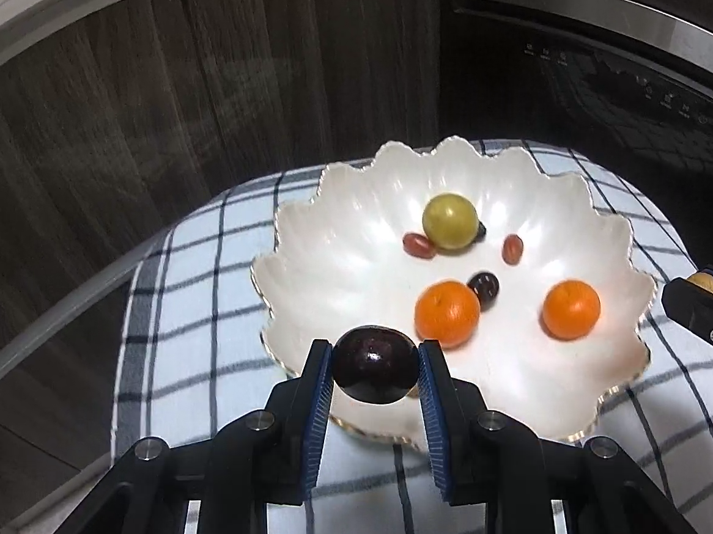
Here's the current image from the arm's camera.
### From the viewpoint of the camera, is the white scalloped bowl at (340, 270) to the right or left of the yellow-green fruit at (452, 221)?
left

### With the dark cherry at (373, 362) as the destination, does the white scalloped bowl at (340, 270) travel closer to the camera or farther from the camera?
closer

### In the photo, compared with the yellow-green fruit at (452, 221), is the dark cherry down or up?
down

### In the frame, which way do you look from the white scalloped bowl at (340, 270) to find the dark cherry: down or up?
down

### Is the yellow-green fruit at (452, 221) farther from the camera or closer to it than the dark cherry?
farther

### width of the yellow-green fruit at (452, 221) less than 10 cm? Yes or no?
Yes

